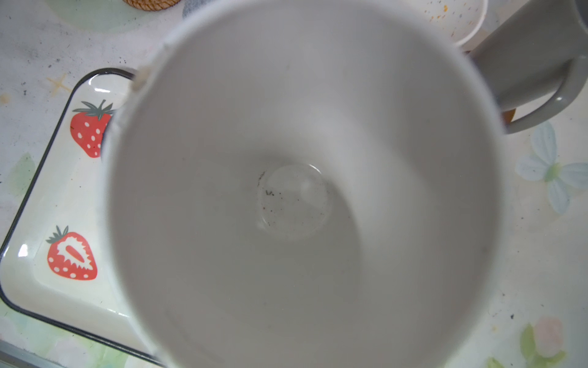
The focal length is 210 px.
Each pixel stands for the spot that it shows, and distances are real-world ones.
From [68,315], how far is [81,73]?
0.876 ft

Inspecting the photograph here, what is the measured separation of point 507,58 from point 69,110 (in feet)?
1.49

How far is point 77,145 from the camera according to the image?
9.51 inches

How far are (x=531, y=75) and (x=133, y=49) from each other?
0.42 meters

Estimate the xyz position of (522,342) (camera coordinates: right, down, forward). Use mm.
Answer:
(290, 168, 253)

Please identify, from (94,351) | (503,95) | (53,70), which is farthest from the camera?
(53,70)

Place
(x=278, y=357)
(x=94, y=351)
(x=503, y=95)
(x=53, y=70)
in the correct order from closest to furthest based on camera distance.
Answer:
(x=278, y=357)
(x=503, y=95)
(x=94, y=351)
(x=53, y=70)

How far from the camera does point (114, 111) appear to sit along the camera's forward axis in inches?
9.74

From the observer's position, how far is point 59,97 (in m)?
0.25

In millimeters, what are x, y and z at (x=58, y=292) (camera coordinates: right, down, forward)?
(-259, 102, 232)

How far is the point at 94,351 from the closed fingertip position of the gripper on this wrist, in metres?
0.28

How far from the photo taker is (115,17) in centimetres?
26.1

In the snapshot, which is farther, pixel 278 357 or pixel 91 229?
pixel 91 229

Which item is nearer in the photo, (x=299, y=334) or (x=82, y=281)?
(x=299, y=334)

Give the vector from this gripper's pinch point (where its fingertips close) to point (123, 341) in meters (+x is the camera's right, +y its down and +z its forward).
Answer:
(-0.180, 0.101, 0.132)

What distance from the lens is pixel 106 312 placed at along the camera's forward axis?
23.2 cm

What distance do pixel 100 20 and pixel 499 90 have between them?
18.32 inches

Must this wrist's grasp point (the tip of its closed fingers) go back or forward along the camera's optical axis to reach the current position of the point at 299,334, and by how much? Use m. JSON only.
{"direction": "back", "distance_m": 0.021}

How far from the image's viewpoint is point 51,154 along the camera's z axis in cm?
23.1

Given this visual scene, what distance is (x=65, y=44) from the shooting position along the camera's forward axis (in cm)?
25.6

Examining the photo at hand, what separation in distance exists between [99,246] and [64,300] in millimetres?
66

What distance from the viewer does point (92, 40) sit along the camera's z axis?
25.8cm

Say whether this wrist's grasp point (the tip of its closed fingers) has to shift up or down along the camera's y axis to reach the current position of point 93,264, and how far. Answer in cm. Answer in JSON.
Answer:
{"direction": "down", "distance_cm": 2.3}

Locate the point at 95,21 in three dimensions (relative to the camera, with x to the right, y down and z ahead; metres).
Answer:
(-0.242, -0.204, 0.260)

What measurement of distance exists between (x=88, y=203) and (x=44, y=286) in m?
0.10

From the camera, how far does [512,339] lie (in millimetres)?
252
